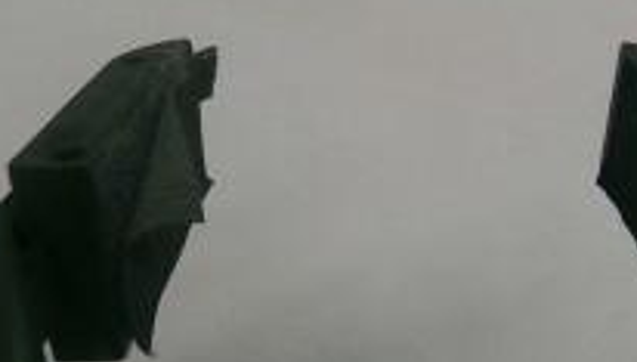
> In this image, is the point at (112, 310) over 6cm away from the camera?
yes
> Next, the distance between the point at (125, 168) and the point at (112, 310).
1.6cm
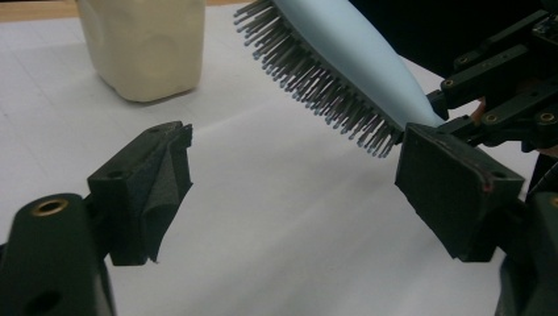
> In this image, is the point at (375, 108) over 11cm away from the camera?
yes
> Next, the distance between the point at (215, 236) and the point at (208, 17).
35.7cm
